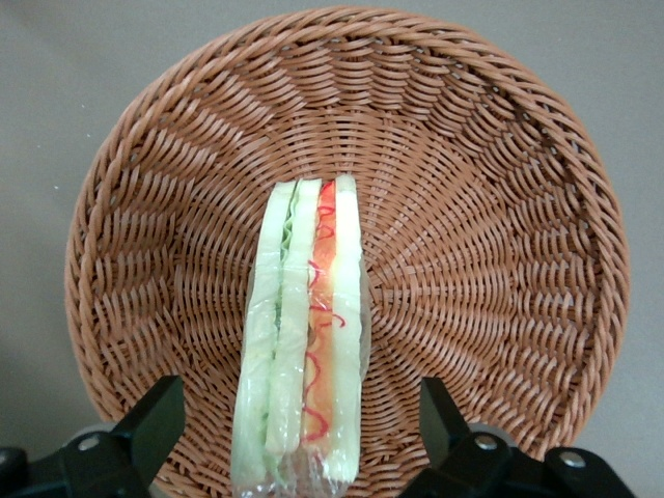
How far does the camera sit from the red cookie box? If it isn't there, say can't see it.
can't see it
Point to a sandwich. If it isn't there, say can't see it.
307,332
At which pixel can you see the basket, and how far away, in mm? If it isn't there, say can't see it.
498,239, 247 mm
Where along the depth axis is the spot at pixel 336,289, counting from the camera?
180 mm
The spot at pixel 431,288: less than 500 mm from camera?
yes
